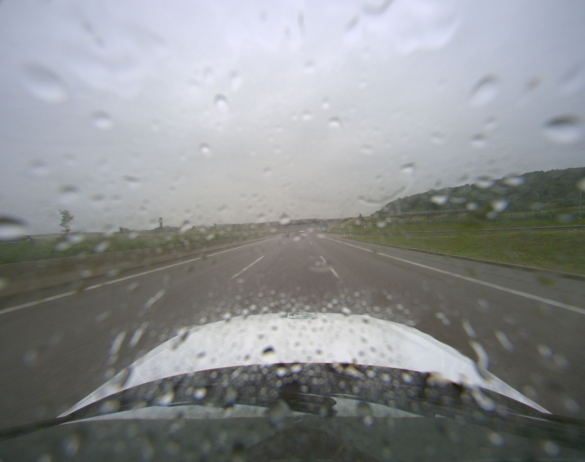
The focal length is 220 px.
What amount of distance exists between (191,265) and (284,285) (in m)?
5.89

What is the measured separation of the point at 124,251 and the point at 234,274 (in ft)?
17.2

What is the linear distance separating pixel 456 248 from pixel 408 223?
35.7 m

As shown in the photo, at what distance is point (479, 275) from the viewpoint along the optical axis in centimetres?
712

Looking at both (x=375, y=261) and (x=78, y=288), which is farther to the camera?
(x=375, y=261)

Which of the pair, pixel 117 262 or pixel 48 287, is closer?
pixel 48 287

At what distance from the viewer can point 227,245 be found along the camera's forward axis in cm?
2116

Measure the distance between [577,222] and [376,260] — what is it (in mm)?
23647

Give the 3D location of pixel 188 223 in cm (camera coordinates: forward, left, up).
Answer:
(6041, 2986, 178)

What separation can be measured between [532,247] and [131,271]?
61.7 ft

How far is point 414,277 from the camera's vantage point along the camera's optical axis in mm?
6974

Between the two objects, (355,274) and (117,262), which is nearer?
(355,274)

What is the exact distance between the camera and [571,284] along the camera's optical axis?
5.81 m

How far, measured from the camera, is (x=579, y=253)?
29.9 feet

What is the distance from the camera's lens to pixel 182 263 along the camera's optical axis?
1106cm

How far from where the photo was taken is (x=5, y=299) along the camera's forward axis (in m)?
5.19

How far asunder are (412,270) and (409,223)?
4499 centimetres

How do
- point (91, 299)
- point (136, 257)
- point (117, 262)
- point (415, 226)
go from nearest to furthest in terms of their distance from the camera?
1. point (91, 299)
2. point (117, 262)
3. point (136, 257)
4. point (415, 226)

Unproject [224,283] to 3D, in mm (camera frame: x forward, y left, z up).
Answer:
(6472, 2140, -1570)

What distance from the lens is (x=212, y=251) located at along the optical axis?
17439 millimetres

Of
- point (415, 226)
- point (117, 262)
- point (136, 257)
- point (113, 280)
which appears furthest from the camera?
point (415, 226)

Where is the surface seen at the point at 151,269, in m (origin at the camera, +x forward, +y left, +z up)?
(9.21, 6.09, -1.66)

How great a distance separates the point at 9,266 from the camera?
5507 millimetres
